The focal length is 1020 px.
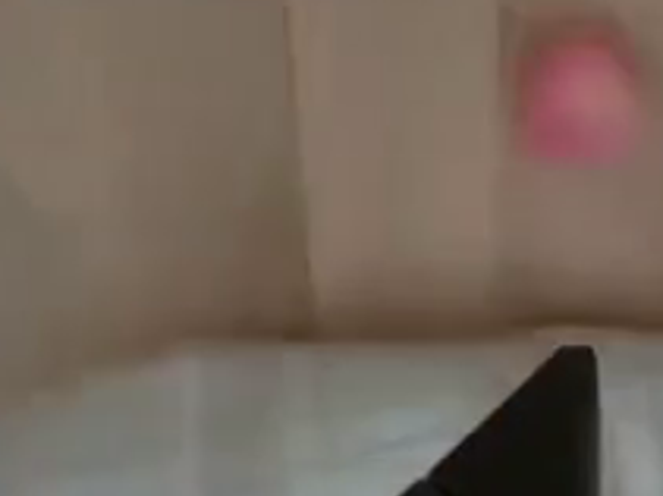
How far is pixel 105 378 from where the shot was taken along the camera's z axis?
0.976 ft

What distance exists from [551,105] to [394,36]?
0.130 ft

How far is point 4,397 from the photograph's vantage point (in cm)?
30.6

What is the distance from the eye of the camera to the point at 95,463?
261 millimetres

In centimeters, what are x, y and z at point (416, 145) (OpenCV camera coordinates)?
(2.1, -2.5, 25.1)

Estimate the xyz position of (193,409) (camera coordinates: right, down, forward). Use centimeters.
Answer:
(-3.1, 3.9, 26.2)

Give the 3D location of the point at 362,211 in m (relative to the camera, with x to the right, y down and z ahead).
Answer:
(0.009, -0.009, 0.261)

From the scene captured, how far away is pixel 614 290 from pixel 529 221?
0.03 metres

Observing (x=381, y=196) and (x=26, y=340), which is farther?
(x=26, y=340)

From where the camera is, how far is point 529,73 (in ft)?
0.77

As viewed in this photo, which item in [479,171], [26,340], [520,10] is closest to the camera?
[520,10]

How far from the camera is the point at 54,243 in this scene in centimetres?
28.0

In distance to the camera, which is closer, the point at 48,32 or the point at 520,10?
the point at 520,10

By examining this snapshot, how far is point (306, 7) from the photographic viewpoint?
0.784 ft

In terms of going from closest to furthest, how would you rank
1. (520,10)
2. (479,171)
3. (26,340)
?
(520,10) < (479,171) < (26,340)

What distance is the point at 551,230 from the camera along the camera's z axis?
255 millimetres

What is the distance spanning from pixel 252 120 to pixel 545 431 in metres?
0.18

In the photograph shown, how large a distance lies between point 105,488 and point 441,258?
0.10 m

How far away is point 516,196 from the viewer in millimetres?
252

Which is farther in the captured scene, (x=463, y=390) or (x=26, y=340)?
(x=26, y=340)

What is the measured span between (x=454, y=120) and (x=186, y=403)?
0.09 metres

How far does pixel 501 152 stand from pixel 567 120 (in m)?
0.02

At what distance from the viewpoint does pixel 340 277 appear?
10.69 inches
